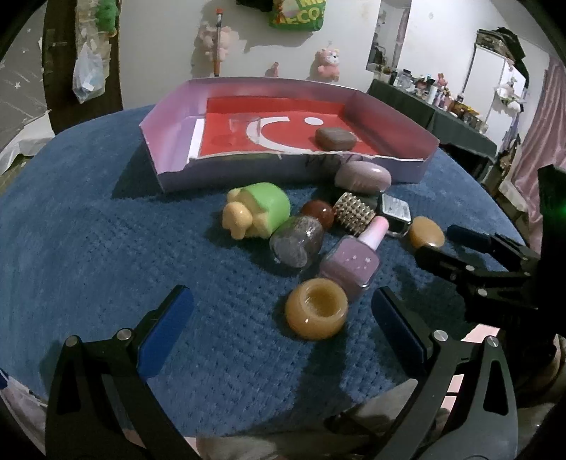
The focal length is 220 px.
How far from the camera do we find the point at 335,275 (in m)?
0.12

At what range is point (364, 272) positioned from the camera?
0.412ft

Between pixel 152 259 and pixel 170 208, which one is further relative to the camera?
pixel 170 208

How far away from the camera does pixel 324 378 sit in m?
0.10

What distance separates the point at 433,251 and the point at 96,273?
0.25 m

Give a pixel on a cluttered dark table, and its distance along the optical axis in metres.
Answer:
(442, 106), 1.227 metres

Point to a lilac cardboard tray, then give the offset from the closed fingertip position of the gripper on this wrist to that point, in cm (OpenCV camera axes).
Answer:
[169,177], offset (-9.0, -7.5, 2.8)

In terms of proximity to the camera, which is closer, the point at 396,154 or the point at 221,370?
the point at 221,370

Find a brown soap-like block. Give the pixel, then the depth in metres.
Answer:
(335, 139), 0.261 metres

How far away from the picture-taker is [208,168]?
0.16 m

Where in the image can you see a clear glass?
(243, 127)

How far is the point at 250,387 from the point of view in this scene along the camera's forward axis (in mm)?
90

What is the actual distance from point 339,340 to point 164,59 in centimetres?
158.8

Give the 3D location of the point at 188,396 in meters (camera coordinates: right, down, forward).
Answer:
(-0.047, 0.088, 0.080)

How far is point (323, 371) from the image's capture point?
9.9cm

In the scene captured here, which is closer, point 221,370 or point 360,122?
point 221,370

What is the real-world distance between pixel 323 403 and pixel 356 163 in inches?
7.05

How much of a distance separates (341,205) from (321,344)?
0.10 m

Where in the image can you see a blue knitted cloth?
(88, 248)

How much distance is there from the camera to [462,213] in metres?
0.23

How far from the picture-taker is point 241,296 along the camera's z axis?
12.6 centimetres

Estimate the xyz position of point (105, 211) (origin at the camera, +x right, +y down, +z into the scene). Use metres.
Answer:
(-0.161, -0.014, 0.153)
